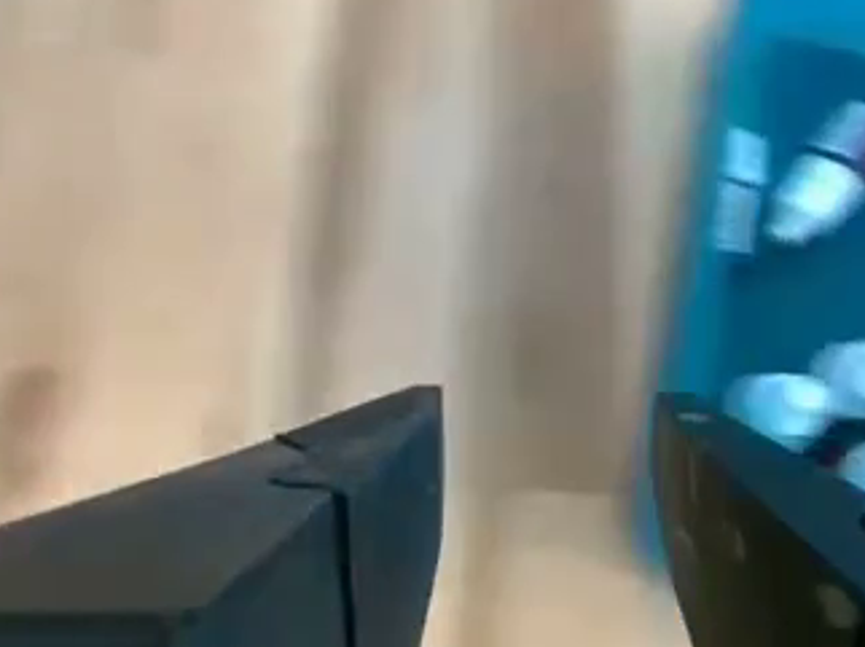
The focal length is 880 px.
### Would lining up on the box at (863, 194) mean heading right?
yes

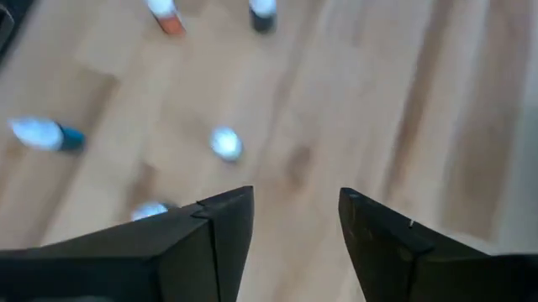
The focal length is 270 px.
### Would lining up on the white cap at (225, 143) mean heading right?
no

